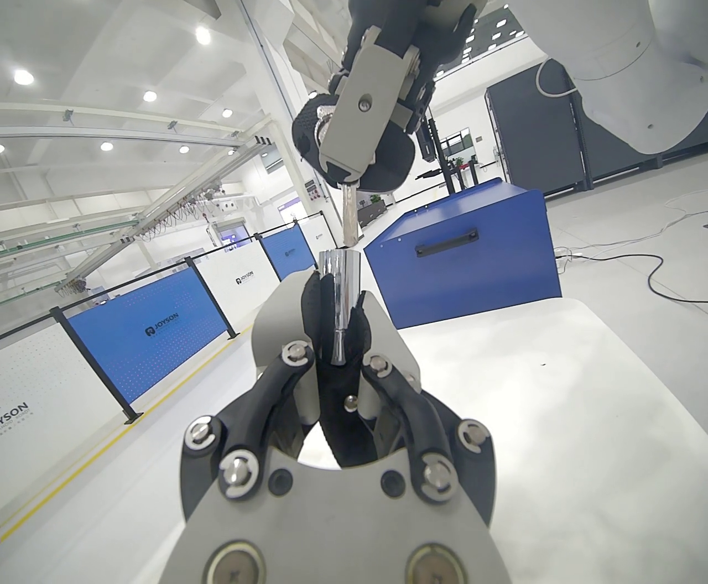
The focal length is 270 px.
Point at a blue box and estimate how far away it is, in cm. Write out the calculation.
Position in the image: (464, 259)
Opposite edges: (371, 269), (549, 233)
Size in the image = sqrt((549 - 371)^2 + (269 - 233)^2) = 182 px
Actual size ≈ 40.4 cm
Depth = focal length * actual size / size in the image = 270 * 40.4 / 182 = 59.9 cm
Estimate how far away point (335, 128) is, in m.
0.113
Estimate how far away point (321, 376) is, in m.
0.108
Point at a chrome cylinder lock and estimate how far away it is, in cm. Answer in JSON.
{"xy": [341, 277], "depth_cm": 11.4}
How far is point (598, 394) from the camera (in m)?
0.306
